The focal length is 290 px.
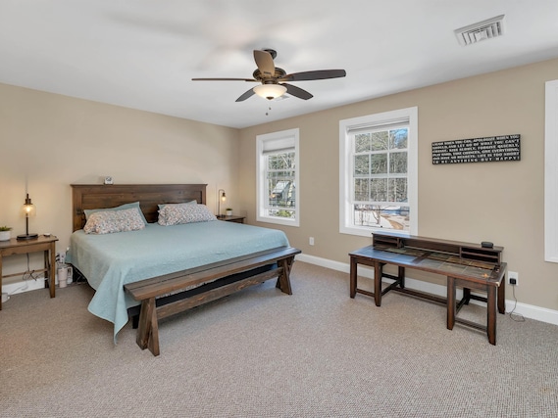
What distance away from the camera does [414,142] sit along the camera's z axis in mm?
3514

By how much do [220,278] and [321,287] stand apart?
140cm

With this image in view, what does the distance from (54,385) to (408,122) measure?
4.22 meters

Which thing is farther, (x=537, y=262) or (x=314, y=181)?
(x=314, y=181)

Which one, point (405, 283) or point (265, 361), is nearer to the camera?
point (265, 361)

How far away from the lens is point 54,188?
3741 millimetres

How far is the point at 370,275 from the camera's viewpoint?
13.3 ft

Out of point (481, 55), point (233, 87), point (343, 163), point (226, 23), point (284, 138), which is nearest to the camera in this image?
point (226, 23)

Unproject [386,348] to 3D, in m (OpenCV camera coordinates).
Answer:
(0.87, 1.13, 2.31)

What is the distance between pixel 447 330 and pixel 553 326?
1023mm

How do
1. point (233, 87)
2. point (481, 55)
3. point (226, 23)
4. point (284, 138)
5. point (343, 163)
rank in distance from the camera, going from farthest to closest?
point (284, 138) > point (343, 163) > point (233, 87) > point (481, 55) > point (226, 23)

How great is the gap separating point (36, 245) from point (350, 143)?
4.14m

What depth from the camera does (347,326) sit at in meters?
2.67

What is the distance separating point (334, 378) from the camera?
6.47 feet

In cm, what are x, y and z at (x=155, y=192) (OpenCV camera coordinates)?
(-197, -27, 458)

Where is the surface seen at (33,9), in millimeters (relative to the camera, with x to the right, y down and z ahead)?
(-1690, -1381, 1984)

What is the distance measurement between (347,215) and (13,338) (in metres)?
3.89

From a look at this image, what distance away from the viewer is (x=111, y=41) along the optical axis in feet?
7.85

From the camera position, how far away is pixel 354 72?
303cm

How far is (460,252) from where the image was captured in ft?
9.86

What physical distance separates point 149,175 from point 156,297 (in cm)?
286

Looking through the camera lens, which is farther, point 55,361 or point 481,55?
point 481,55

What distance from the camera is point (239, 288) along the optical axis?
9.71 feet
